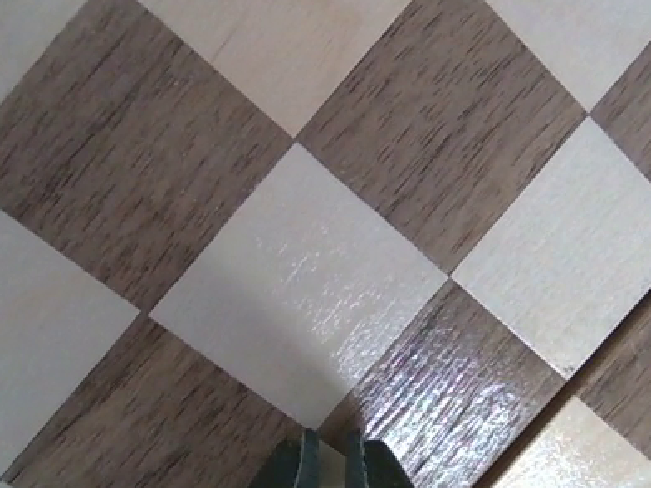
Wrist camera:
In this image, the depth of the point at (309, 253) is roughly 9 centimeters.
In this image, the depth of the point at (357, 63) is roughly 9 centimeters.
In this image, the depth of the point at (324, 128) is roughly 9 centimeters.
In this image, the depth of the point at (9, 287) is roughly 8 centimeters.
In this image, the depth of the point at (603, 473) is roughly 11 centimeters.
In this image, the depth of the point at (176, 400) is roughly 9 centimeters.
